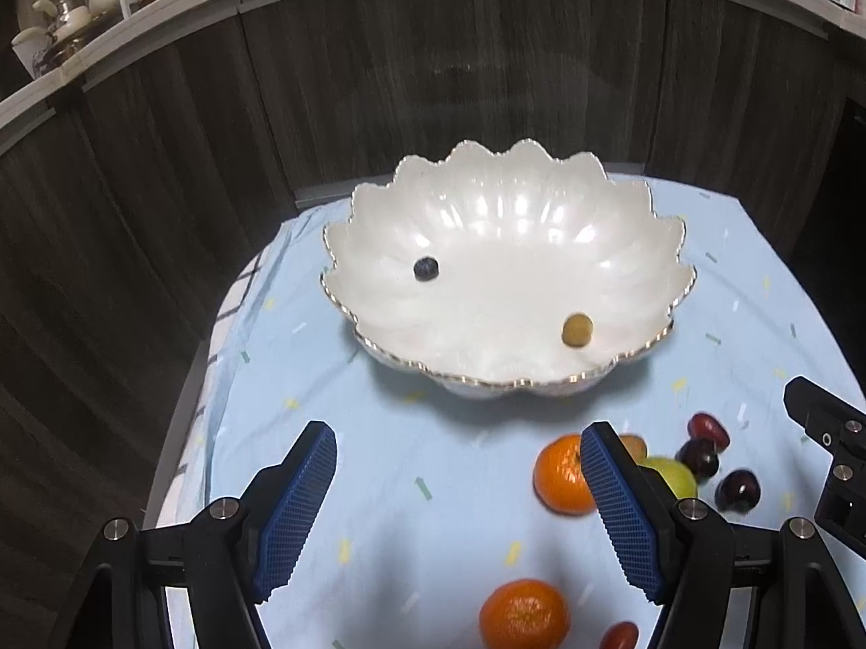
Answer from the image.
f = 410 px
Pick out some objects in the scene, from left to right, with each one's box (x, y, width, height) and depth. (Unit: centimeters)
- white scalloped bowl: [321, 140, 374, 257], 35.7 cm
- dark blueberry: [413, 257, 26, 25], 34.3 cm
- small brown round fruit: [561, 313, 32, 35], 28.3 cm
- small brown round fruit: [619, 434, 29, 30], 22.0 cm
- green round fruit: [640, 456, 58, 44], 18.3 cm
- dark blueberry: [677, 437, 42, 43], 21.0 cm
- red cherry tomato: [687, 412, 43, 40], 23.2 cm
- dark blueberry: [715, 469, 46, 45], 19.0 cm

